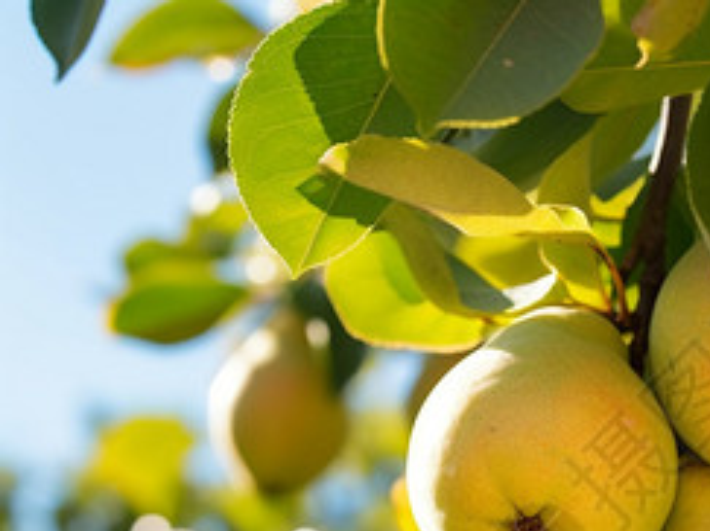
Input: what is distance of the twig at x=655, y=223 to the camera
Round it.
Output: 0.64 metres
